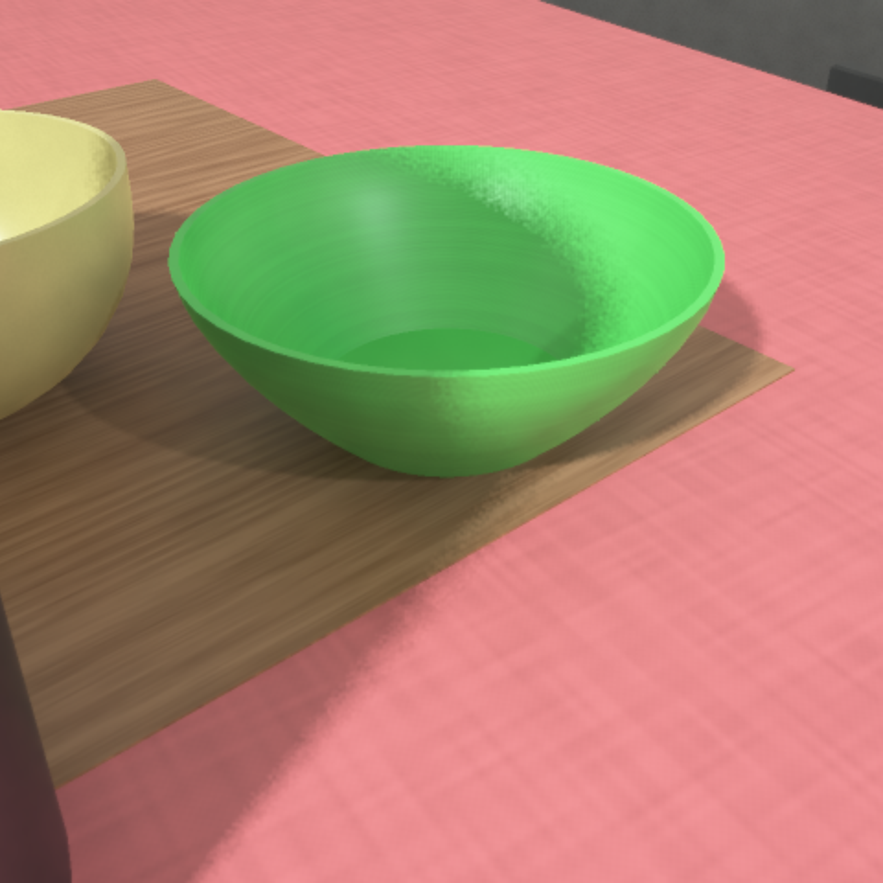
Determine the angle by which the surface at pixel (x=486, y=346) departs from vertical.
Roughly 90 degrees.
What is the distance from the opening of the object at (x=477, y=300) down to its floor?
Roughly 0.041 metres.
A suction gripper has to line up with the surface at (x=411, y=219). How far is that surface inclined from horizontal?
Roughly 57 degrees.
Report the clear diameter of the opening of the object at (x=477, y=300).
Roughly 0.118 metres.
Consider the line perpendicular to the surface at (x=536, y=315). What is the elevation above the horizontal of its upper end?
Roughly 43 degrees.
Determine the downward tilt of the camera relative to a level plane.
Roughly 34 degrees.
